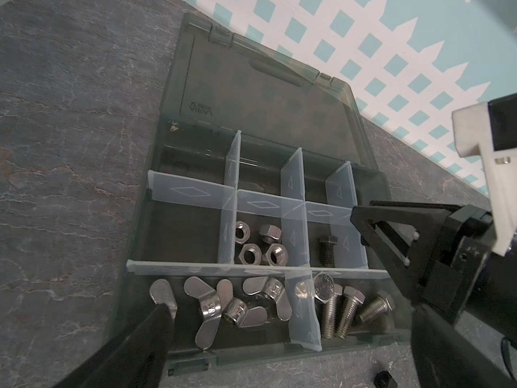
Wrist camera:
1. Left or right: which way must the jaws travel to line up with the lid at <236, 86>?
left
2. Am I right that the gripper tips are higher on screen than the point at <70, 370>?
Yes.
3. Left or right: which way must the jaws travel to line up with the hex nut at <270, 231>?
left
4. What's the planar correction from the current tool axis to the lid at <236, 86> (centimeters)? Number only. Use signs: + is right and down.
[-6.9, -4.6]
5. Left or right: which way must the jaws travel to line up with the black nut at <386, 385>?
right
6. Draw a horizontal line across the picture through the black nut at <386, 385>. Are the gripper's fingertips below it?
No.
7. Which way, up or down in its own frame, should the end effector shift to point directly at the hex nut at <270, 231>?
down
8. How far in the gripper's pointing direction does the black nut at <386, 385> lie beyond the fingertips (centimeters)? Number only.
7.7
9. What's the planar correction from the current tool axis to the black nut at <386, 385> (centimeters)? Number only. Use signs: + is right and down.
[10.6, 20.9]
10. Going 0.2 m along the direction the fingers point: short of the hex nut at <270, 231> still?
No.
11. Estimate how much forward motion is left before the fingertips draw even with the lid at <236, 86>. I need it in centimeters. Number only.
30.6
